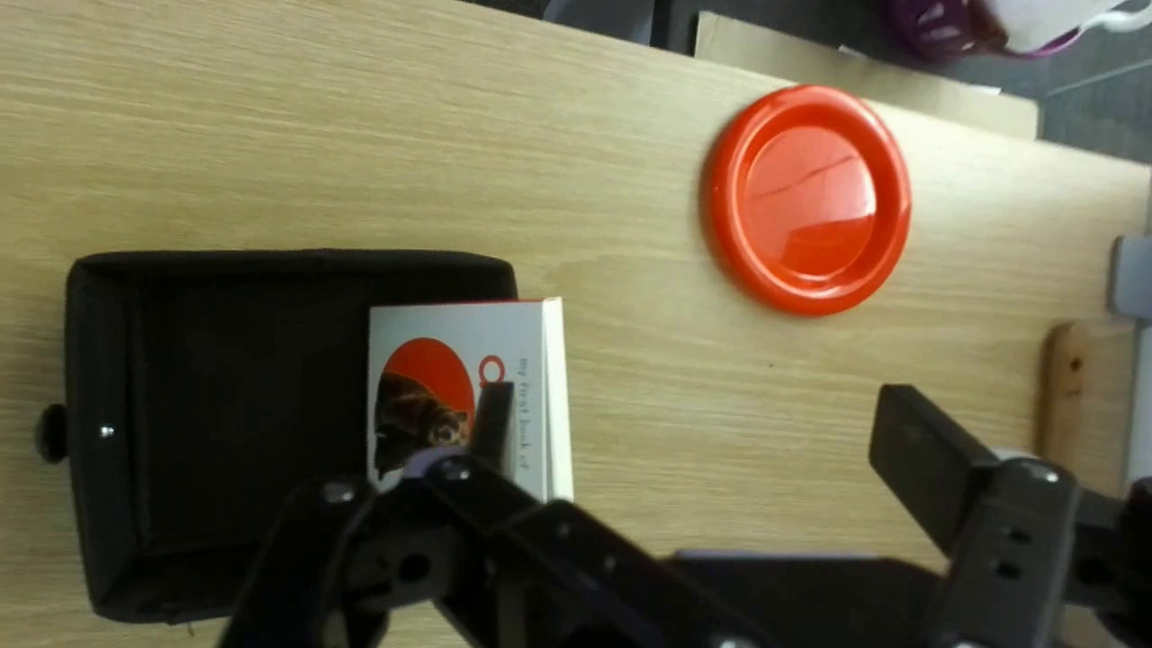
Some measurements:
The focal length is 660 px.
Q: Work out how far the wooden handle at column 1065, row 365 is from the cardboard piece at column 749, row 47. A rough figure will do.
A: roughly 13 in
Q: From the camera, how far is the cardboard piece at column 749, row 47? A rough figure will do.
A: roughly 21 in
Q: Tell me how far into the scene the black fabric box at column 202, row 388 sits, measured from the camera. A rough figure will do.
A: roughly 12 in
